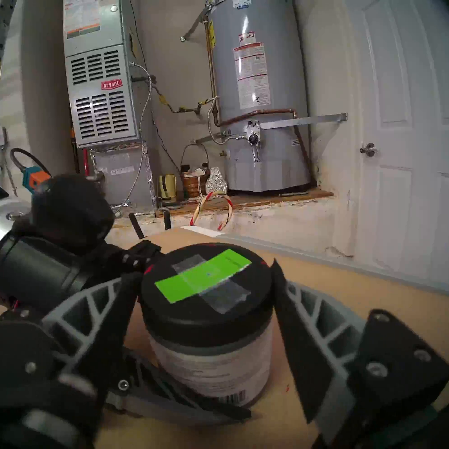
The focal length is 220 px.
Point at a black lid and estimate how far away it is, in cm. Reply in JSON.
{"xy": [207, 282], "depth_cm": 10.4}
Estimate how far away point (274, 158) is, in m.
1.34
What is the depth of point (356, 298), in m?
0.19
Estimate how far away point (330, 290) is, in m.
0.21
